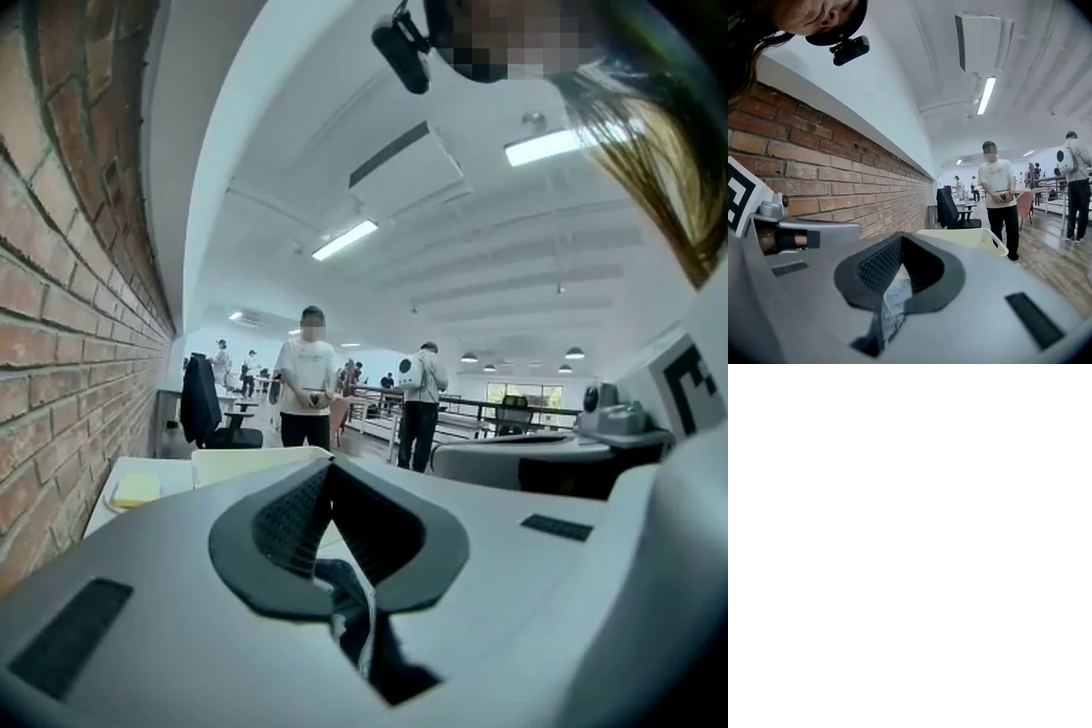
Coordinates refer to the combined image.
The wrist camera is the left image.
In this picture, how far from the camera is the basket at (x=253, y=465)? The depth is 18.8 inches.
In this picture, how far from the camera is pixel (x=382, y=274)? The depth is 163.0 inches.
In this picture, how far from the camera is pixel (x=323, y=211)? The depth is 87.5 inches.
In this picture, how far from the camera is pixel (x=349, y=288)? The depth is 168.5 inches.
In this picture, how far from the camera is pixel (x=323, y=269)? The depth is 151.3 inches.
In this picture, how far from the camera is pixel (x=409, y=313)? The depth is 206.1 inches.
